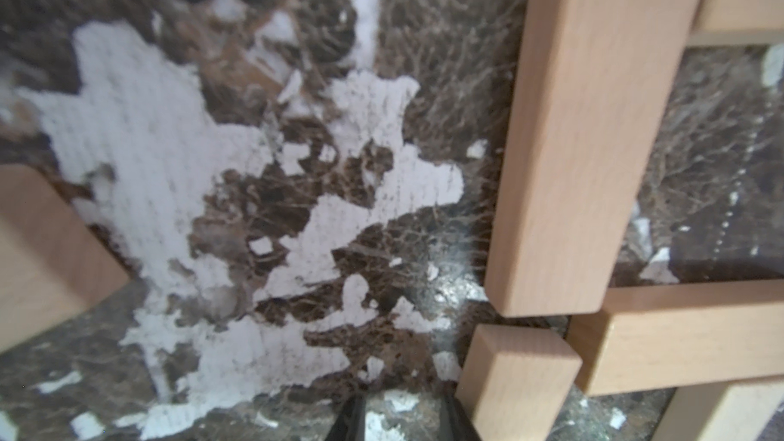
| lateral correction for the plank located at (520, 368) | right |
